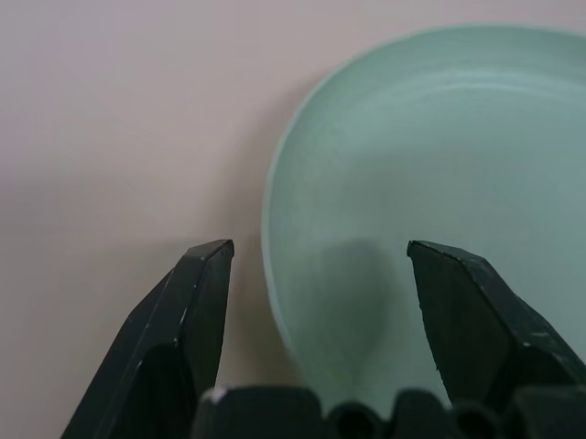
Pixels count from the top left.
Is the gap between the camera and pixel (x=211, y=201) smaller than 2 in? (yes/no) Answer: No
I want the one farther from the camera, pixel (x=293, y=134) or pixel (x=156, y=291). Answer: Pixel (x=293, y=134)
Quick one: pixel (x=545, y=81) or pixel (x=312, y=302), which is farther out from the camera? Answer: Pixel (x=545, y=81)
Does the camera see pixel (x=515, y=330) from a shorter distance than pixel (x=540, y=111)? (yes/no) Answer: Yes
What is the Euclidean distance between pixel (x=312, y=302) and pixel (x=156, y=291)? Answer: About 1.9 in
